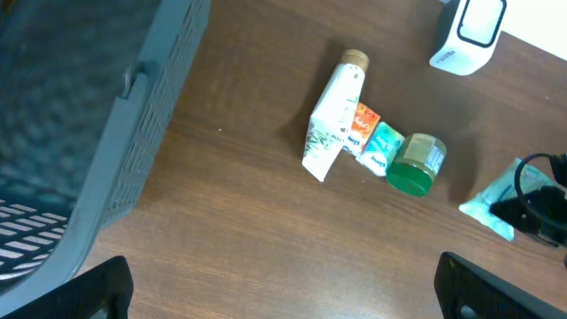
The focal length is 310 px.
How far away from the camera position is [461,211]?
0.538m

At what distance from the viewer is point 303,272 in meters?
0.468

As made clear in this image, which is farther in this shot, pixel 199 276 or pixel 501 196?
pixel 501 196

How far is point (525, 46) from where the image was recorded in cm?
62.2

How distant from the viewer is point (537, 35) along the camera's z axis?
603 millimetres

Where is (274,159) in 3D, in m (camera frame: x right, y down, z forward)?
(-0.013, -0.001, 0.483)

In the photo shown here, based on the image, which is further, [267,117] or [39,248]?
[267,117]

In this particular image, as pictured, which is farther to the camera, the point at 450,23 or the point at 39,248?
the point at 450,23

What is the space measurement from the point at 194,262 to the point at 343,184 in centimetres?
25.6

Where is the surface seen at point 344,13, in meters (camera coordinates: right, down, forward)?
(0.108, -0.258, 0.546)

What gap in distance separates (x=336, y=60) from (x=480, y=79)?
0.293 meters

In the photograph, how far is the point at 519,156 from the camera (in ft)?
1.903

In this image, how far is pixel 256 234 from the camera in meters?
0.462

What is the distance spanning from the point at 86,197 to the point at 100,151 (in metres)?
0.029

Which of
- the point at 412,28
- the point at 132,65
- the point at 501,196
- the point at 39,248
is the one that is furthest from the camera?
the point at 412,28

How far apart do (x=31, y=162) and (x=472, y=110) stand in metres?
0.705

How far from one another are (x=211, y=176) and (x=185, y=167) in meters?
0.039

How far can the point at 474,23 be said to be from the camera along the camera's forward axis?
0.509 meters

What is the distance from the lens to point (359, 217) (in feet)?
1.635

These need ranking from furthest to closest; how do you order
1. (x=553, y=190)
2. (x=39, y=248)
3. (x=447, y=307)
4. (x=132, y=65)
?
(x=553, y=190) → (x=39, y=248) → (x=132, y=65) → (x=447, y=307)

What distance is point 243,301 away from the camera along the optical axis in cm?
44.5

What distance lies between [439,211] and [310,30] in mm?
382

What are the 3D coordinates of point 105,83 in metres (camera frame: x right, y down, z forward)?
(-0.244, -0.105, 0.423)
